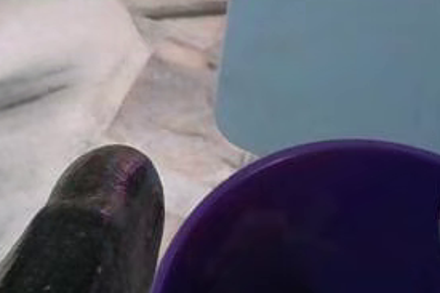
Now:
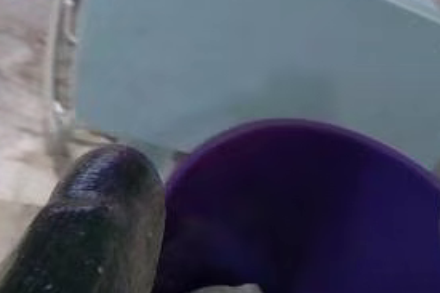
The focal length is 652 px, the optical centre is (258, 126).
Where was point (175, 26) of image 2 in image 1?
[309, 45]
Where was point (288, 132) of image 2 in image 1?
[391, 156]
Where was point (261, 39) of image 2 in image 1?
[398, 65]
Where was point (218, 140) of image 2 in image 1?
[303, 149]
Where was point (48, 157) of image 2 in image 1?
hidden
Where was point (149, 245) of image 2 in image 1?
on the gripper
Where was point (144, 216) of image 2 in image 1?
on the gripper
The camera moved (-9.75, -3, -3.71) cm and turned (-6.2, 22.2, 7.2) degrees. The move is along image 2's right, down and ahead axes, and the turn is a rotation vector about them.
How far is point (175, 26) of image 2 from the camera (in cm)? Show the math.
Same point in image 1: (309, 45)
Lens distortion: small
With the camera's turn undone = (309, 45) rotated by (6.2, -22.2, -7.2) degrees = (32, -24)
Parallax in x = 32 - 175 = -143 px
Pixels from centre = 32 - 258 = -226 px
Depth = (focal length × move right - pixels from centre × move ahead) / parallax = (652 × (-9.75) - (-226) × (-3.71)) / (-143) = (-6357 - 838.46) / (-143) = -7195.46 / (-143) = 50.3 cm
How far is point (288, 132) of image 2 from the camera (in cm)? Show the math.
Same point in image 1: (391, 156)
Lens distortion: small
With the camera's turn undone = (391, 156) rotated by (6.2, -22.2, -7.2) degrees = (134, 84)
Parallax in x = 134 - 288 = -154 px
Pixels from centre = 134 - 258 = -124 px
Depth = (focal length × move right - pixels from centre × move ahead) / parallax = (652 × (-9.75) - (-124) × (-3.71)) / (-154) = (-6357 - 460.04) / (-154) = -6817.04 / (-154) = 44.3 cm
